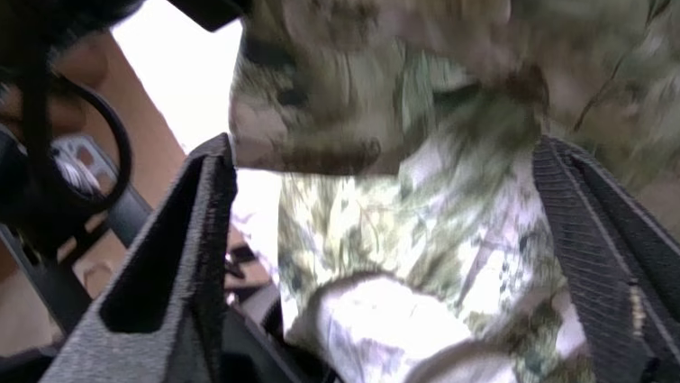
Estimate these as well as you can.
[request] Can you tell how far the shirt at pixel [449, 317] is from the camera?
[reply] 18.6in
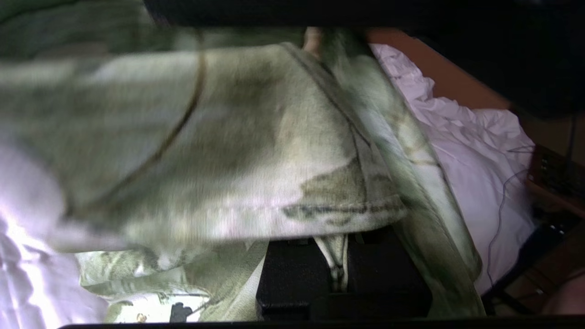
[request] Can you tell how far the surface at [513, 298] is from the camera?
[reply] 45.9in
